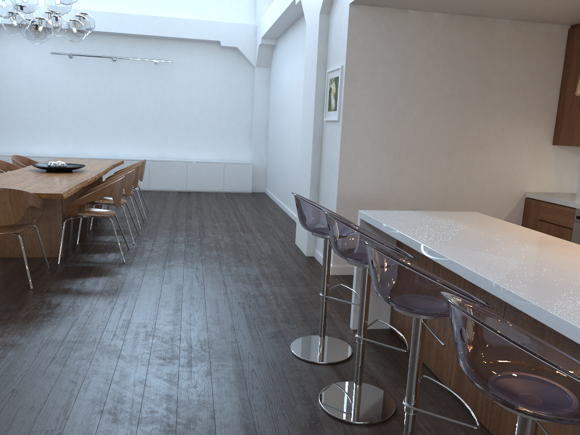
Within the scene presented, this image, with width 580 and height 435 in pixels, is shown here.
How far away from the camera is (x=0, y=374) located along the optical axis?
275 centimetres

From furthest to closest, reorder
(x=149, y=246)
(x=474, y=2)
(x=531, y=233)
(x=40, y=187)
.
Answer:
(x=149, y=246) → (x=40, y=187) → (x=474, y=2) → (x=531, y=233)

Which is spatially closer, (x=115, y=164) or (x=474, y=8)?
(x=474, y=8)

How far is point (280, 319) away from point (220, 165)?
6.84 m

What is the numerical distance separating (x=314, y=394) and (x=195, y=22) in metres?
8.72

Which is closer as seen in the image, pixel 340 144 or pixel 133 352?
pixel 133 352

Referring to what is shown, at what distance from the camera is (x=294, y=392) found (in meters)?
2.70

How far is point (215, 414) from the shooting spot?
2.47 m

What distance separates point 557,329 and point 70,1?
4.91 m

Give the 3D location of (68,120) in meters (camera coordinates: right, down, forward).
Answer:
(-4.37, -1.92, 9.91)

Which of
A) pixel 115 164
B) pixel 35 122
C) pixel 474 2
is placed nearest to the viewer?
pixel 474 2

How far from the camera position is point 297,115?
7529mm

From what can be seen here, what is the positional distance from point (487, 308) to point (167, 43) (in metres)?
9.16

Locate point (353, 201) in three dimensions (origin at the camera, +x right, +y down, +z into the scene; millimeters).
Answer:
(605, -149, 4815)

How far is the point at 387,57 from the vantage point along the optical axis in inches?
182

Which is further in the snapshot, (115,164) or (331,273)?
(115,164)

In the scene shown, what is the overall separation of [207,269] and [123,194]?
2206mm

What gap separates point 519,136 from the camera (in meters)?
5.02

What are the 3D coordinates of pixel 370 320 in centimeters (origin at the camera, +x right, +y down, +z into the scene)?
(57, 74, 360)

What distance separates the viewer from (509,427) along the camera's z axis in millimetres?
2268

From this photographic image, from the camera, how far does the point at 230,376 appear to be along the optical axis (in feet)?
9.34

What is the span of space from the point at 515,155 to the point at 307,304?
8.86 feet

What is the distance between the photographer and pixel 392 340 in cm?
344
